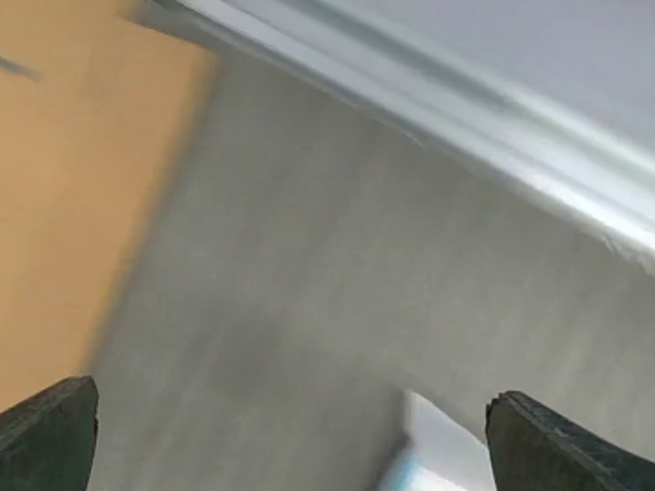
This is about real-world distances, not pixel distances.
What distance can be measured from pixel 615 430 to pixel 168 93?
0.234m

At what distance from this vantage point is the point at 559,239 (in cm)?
30.1

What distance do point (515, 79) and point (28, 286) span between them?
226 millimetres

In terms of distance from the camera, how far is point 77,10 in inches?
12.36

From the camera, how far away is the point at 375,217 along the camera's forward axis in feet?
1.001

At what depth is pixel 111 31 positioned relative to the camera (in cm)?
31.2

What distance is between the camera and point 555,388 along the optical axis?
0.294 metres

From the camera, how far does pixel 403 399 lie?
0.973ft

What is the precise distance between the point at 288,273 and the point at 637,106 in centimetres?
15.6

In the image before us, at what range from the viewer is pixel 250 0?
0.317 m

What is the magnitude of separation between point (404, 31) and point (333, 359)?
5.56 inches

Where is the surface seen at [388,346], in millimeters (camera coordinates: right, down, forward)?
(26, 43, 299)

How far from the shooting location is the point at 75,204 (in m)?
0.309

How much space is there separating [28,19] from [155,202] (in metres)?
0.098

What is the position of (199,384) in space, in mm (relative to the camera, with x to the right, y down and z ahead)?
(-55, 60, 301)

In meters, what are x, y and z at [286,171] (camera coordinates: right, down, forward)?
(-0.018, -0.031, 0.308)

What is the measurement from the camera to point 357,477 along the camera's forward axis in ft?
0.964

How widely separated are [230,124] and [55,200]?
0.083 metres
